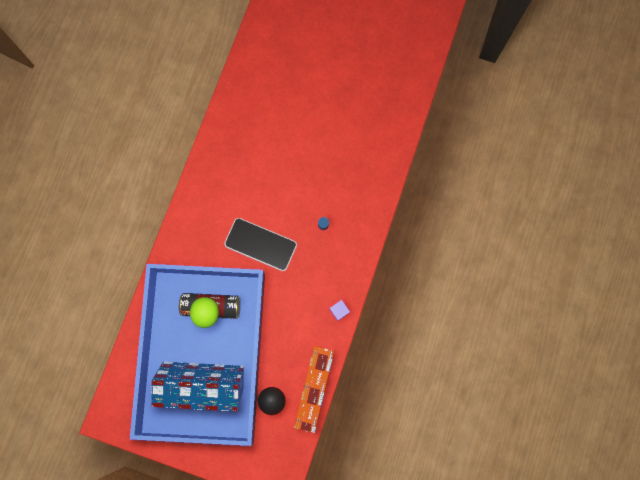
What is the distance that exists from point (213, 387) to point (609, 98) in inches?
69.20

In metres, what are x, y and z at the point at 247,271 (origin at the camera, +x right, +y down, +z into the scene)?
(-0.162, 0.070, 1.640)

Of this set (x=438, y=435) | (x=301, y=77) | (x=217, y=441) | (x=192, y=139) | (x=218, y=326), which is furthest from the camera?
(x=192, y=139)

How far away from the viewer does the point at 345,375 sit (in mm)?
2351

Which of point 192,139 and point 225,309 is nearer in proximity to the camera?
point 225,309

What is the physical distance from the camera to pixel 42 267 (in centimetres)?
240.6

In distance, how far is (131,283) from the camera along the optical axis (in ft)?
7.87

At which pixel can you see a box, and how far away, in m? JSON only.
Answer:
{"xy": [198, 386], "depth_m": 1.549}

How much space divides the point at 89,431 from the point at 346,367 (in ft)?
3.05

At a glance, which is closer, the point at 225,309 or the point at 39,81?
the point at 225,309

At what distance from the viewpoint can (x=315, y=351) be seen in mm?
1647

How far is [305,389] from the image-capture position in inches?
64.23

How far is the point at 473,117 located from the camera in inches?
98.97

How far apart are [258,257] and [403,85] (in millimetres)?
552

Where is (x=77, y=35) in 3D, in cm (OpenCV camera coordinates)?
(-84.3, -71.1, 255.5)

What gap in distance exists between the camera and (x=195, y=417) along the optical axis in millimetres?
1651

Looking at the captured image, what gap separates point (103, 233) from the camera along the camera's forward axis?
2428 mm

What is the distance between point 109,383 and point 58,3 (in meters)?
1.53

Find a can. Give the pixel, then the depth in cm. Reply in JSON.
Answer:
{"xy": [223, 303], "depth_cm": 164.6}
